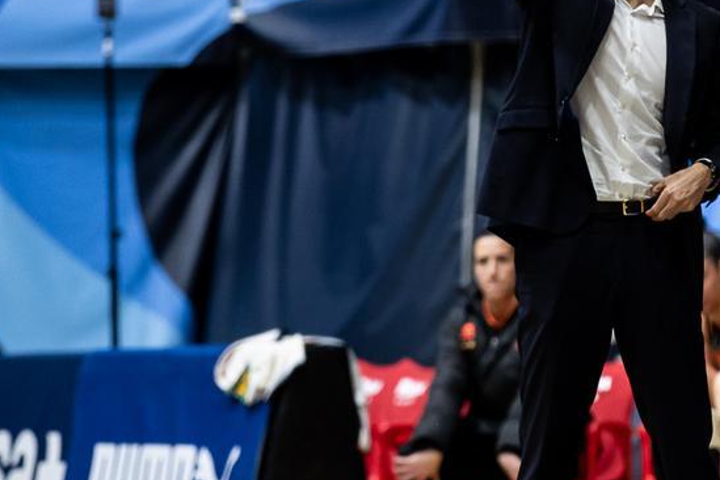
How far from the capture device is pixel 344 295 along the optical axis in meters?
27.3

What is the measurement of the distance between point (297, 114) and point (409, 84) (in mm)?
915

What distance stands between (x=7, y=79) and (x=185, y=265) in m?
1.42

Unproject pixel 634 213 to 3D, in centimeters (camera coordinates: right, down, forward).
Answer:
(66, -7, 1220)

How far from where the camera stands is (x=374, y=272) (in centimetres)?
2720

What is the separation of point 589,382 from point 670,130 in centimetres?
68

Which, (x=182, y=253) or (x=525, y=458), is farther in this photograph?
(x=182, y=253)

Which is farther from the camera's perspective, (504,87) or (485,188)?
(504,87)

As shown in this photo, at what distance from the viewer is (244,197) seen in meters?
27.9

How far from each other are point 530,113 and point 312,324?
15116 millimetres

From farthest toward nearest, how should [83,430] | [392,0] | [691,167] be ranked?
[392,0]
[83,430]
[691,167]

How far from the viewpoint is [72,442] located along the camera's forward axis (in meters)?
21.2

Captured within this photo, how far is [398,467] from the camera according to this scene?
20.5m

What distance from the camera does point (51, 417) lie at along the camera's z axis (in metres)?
21.6

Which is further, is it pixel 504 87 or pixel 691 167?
pixel 504 87

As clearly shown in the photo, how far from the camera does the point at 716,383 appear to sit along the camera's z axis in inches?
749

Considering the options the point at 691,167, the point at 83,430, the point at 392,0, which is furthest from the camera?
the point at 392,0

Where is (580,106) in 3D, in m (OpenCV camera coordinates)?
(0.54, -0.33, 12.44)

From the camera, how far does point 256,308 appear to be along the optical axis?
2769 cm

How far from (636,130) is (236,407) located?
7291 mm

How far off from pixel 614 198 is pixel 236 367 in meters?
7.29

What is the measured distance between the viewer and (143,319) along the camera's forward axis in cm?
2799

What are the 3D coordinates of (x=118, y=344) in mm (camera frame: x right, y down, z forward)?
(-1307, 565, 27431)
